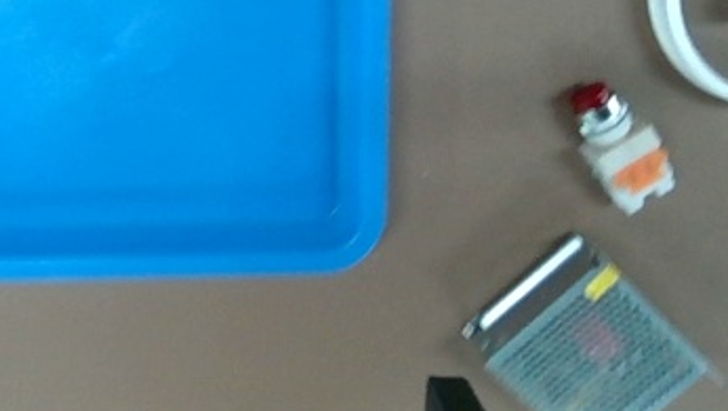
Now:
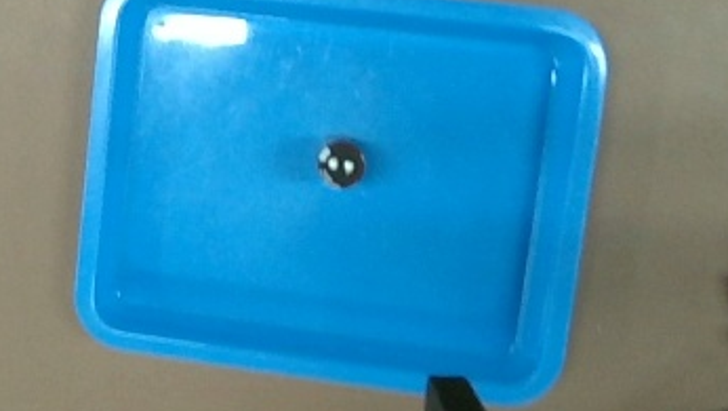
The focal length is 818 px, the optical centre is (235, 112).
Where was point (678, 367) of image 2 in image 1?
[511, 199]
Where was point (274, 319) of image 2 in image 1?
[78, 219]
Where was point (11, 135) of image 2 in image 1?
out of view
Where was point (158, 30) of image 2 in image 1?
out of view
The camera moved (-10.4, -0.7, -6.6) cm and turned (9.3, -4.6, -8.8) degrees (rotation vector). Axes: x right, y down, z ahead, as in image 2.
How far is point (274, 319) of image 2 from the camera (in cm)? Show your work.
Match in image 1: (78, 219)
Lens distortion: small
With the camera's turn undone = (78, 219) rotated by (-9.3, 4.6, 8.8) degrees = (116, 334)
Disparity in x = 116 - 274 = -158 px
Pixels from centre = 116 - 235 = -119 px
Depth = (focal length * move right - pixels from centre * move ahead) / disparity = (818 * (-10.4) - (-119) * (-6.6)) / (-158) = (-8507.2 - 785.4) / (-158) = -9292.6 / (-158) = 58.8 cm
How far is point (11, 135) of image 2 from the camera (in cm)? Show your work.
Match in image 1: out of view, so can't triangulate
Depth: about 59.4 cm
